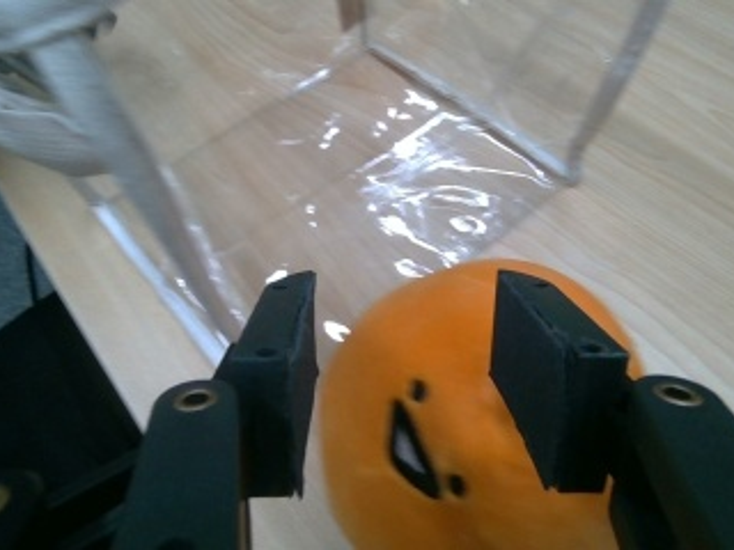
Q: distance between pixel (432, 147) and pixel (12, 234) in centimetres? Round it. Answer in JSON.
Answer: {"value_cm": 119}
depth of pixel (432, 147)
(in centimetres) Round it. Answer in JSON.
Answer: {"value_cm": 35}
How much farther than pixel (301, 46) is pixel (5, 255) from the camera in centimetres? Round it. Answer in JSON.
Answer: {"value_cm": 73}
